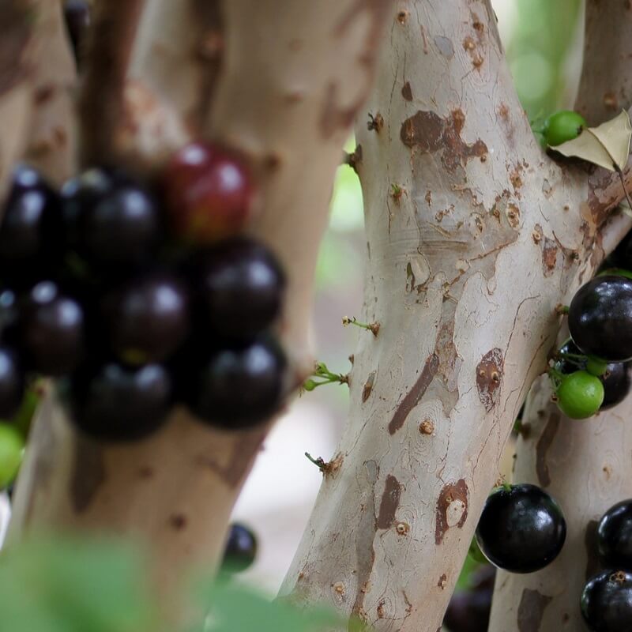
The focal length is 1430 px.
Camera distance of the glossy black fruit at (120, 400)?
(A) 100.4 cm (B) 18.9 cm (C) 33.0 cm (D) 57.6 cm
(C) 33.0 cm
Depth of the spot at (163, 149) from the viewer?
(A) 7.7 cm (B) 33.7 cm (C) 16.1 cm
(B) 33.7 cm
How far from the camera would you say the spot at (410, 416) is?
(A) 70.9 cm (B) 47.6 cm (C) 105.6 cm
(B) 47.6 cm
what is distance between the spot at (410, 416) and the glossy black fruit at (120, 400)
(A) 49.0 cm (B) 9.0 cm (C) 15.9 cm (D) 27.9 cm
(C) 15.9 cm
